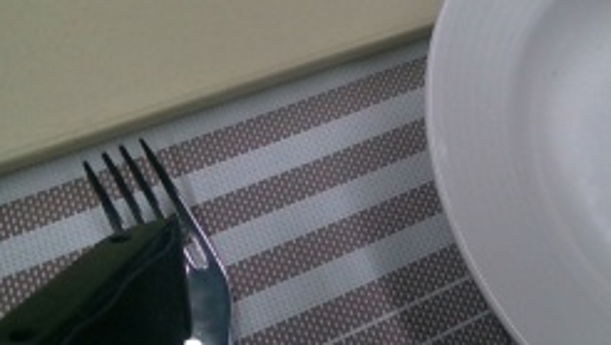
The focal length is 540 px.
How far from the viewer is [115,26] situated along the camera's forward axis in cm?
20.2

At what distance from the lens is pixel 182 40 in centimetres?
20.0

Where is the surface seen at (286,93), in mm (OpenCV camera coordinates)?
(-6, -28, 195)

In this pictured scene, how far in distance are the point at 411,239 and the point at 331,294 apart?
0.106 feet

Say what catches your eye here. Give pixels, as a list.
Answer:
- fork (194, 306)

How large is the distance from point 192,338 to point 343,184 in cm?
6.8

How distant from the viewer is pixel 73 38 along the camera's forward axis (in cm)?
20.0

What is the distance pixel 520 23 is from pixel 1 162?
17.0 centimetres

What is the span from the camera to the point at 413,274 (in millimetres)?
173

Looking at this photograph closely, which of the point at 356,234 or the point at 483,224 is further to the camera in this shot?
the point at 356,234

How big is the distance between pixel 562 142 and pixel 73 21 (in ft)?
0.579

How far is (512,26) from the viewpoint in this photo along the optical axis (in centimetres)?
17.2

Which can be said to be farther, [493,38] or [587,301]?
[493,38]

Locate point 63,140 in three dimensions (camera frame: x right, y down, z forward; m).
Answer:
(-0.075, -0.010, 0.181)

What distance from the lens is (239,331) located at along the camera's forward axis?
16.6 cm

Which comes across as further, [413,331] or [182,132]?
[182,132]

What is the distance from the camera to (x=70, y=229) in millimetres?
177

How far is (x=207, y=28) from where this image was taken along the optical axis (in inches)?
7.95
